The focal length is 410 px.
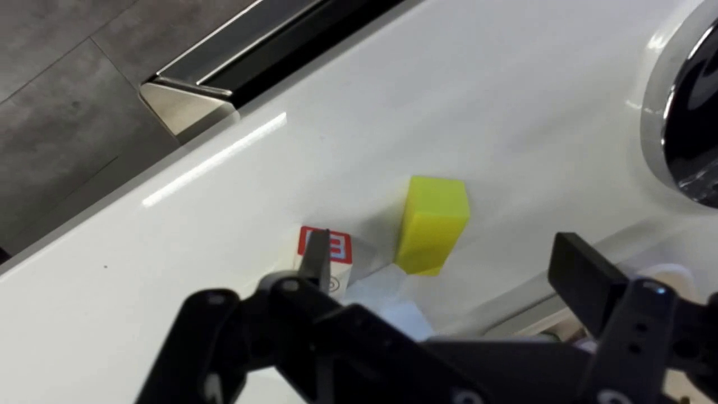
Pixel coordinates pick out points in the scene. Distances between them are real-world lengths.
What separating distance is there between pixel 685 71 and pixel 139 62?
3.564ft

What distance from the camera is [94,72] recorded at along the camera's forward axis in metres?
0.993

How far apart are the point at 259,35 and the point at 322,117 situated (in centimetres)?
7.2

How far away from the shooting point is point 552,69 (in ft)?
0.666

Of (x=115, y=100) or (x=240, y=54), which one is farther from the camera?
(x=115, y=100)

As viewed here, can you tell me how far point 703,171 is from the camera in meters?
0.219

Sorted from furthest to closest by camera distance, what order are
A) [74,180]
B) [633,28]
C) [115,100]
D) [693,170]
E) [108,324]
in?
[74,180], [115,100], [108,324], [693,170], [633,28]

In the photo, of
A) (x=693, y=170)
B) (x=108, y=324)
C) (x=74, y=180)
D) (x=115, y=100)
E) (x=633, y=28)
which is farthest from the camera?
(x=74, y=180)

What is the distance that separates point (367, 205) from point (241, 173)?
0.231 ft

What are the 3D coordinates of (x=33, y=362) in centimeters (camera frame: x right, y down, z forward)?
(-21.4, 10.4, 26.9)

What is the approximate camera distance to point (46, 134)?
41.57 inches

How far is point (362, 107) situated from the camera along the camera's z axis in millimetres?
206

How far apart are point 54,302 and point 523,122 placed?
290mm

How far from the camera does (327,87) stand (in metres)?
0.200

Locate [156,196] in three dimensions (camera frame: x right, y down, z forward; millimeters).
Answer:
(-110, -4, 221)

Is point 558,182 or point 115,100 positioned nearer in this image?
point 558,182

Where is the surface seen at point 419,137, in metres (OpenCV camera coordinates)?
(0.030, -0.035, 0.214)

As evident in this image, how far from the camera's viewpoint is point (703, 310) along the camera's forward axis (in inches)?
4.42

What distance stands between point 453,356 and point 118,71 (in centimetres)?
114.8

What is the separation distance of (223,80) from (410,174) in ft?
0.413

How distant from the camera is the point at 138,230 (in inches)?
9.05

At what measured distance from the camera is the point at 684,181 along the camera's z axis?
0.722 ft

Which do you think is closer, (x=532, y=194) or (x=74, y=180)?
(x=532, y=194)
